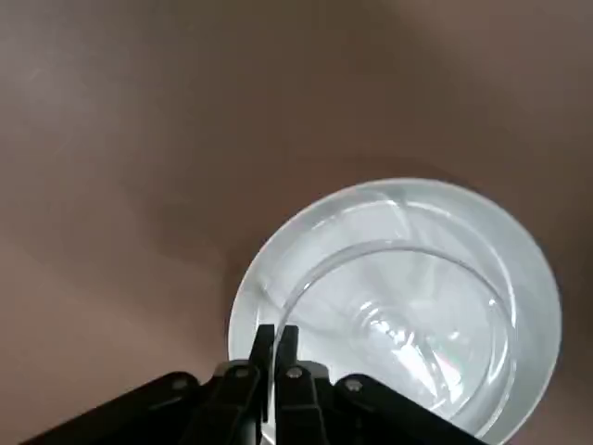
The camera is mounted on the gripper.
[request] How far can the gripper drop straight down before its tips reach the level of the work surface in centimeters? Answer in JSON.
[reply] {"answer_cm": 5.4}
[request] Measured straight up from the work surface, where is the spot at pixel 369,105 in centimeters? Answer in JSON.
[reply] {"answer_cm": 0.0}
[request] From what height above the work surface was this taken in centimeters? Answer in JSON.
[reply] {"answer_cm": 19.9}
